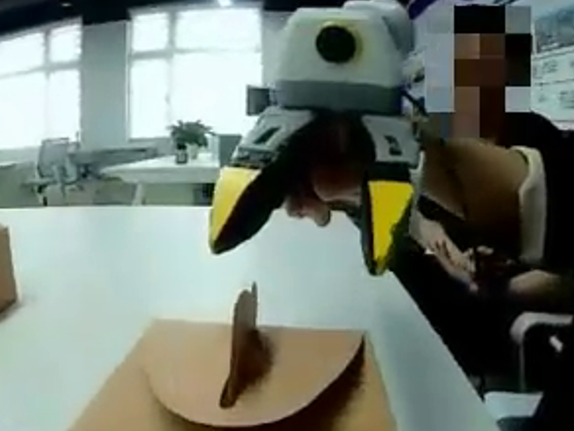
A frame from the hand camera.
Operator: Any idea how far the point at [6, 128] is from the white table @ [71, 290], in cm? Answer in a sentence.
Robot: The straight-line distance between the point at [6, 128] and the white table @ [71, 290] is 534.4cm.
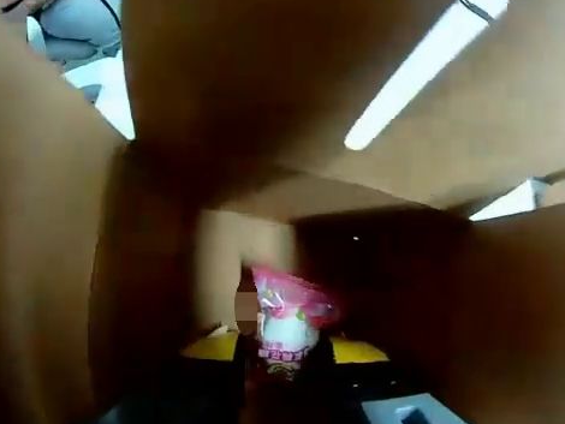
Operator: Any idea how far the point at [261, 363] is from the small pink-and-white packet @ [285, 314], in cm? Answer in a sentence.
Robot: The straight-line distance between the point at [261, 363] and the small pink-and-white packet @ [285, 314] is 2.5cm.
